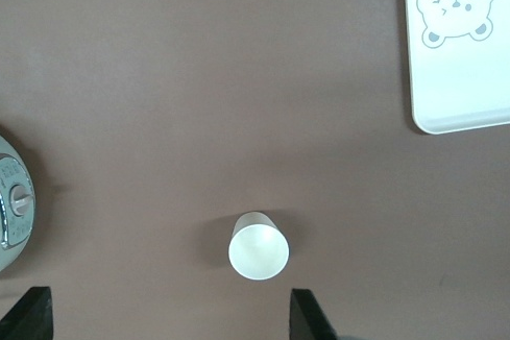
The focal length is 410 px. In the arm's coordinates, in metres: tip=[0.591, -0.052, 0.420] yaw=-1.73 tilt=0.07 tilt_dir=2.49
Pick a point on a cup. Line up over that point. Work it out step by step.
Cup: pixel (259, 251)
Where the gripper would land: (199, 156)
Error right in the picture ≈ 0.079 m
Error up in the picture ≈ -0.116 m
Picture right, in the arm's axes = (cos(yaw), sin(yaw)) = (cos(-1.73), sin(-1.73)) = (-0.159, -0.987)
Picture up, in the arm's axes = (-sin(yaw), cos(yaw)) = (0.987, -0.159)
Move = error right · picture right + error up · picture up = 0.079 · (-0.159, -0.987) + (-0.116) · (0.987, -0.159) = (-0.127, -0.060) m
New position = tip + move = (0.591, -0.052) + (-0.127, -0.060) = (0.464, -0.112) m
Length of the move = √((-0.127)² + (-0.060)²) = 0.140 m
Lined up before moving (within 0.02 m)? 0.140 ≥ 0.02, so no
